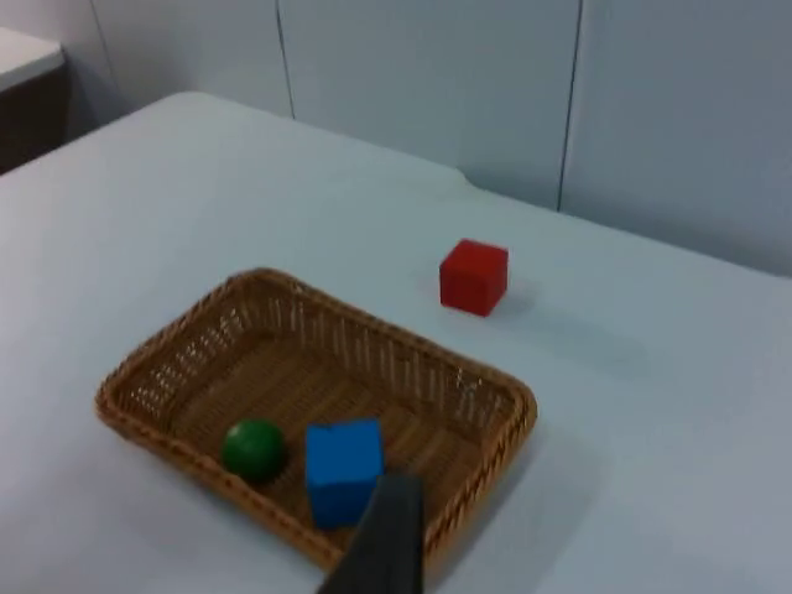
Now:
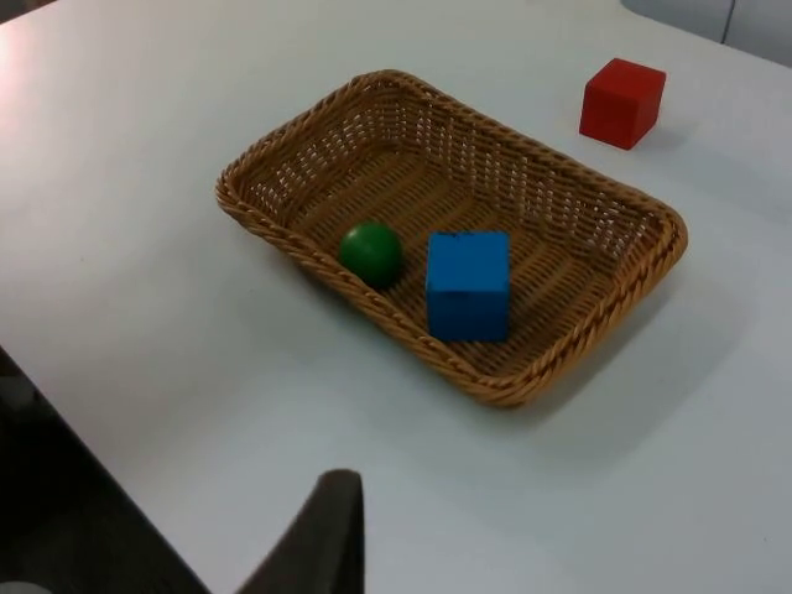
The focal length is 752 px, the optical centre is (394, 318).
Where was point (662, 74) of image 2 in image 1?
[505, 251]
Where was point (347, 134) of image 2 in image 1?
[224, 329]
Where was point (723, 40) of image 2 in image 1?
[558, 206]
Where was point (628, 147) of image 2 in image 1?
[484, 314]
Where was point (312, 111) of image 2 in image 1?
[188, 314]
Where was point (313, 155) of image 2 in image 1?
[193, 353]
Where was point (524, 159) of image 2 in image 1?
[389, 343]
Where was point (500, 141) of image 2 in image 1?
[367, 328]
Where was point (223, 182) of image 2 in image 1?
[102, 394]
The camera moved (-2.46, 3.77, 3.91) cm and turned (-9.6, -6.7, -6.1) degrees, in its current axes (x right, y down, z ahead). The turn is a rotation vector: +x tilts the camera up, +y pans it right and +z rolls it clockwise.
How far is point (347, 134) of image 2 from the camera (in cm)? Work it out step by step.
In image 1: (224, 329)
Lens distortion: small
Without the rotation = (224, 329) rotated by (9.6, 6.7, 6.1) degrees = (319, 190)
Shift in y = 190 - 134 = 56 px
Pixels from centre = 190 - 318 = -128 px
Depth = (focal length * move down - pixels from centre * move ahead) / shift = (752 * 3.77 - (-128) * 3.91) / 56 = (2835.04 - (-500.48)) / 56 = 3335.52 / 56 = 59.6 cm
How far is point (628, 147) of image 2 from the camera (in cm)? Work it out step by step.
In image 1: (484, 314)
Lens distortion: small
Without the rotation = (484, 314) rotated by (9.6, 6.7, 6.1) degrees = (584, 200)
Shift in y = 200 - 147 = 53 px
Pixels from centre = 200 - 318 = -118 px
Depth = (focal length * move down - pixels from centre * move ahead) / shift = (752 * 3.77 - (-118) * 3.91) / 53 = (2835.04 - (-461.38)) / 53 = 3296.42 / 53 = 62.2 cm
